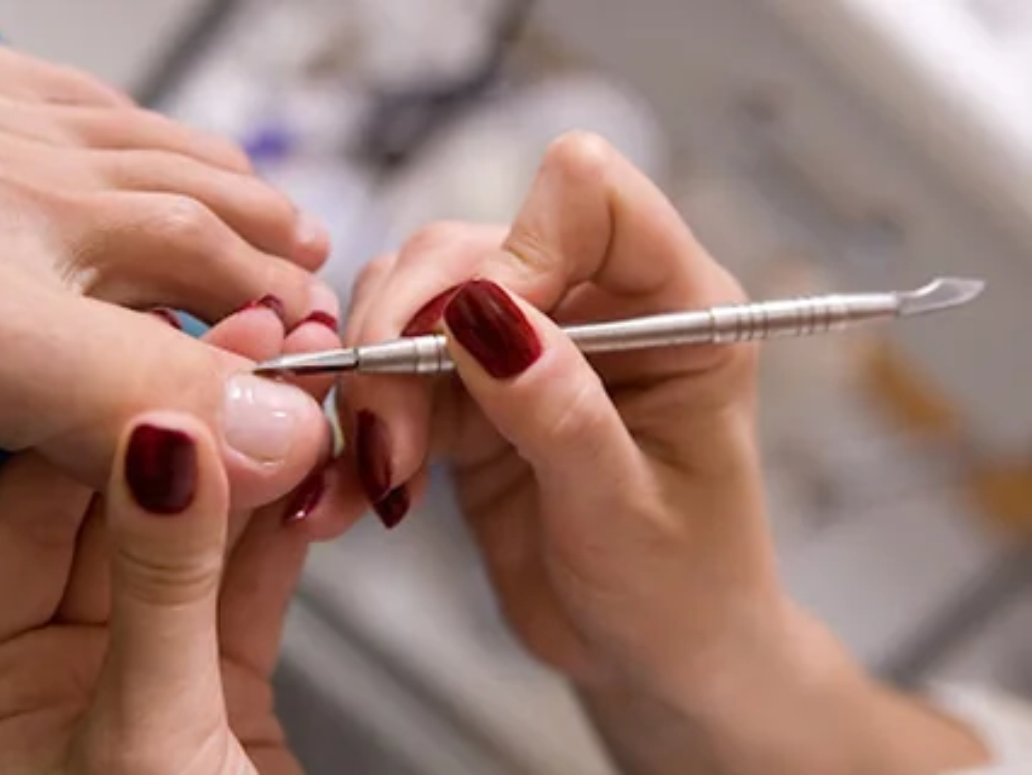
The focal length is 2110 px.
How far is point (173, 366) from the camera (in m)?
0.333
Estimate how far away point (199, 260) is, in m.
0.374
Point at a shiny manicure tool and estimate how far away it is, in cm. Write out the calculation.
Location: (655, 328)
Edge pixels: (255, 371), (982, 291)
Apparent size = √((982 − 255)² + (371 − 291)²) = 731 px
Real size ≈ 12.7 cm
Depth = focal length × real size / apparent size = 2110 × 12.7 / 731 = 36.7 cm
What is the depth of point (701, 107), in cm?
49.8
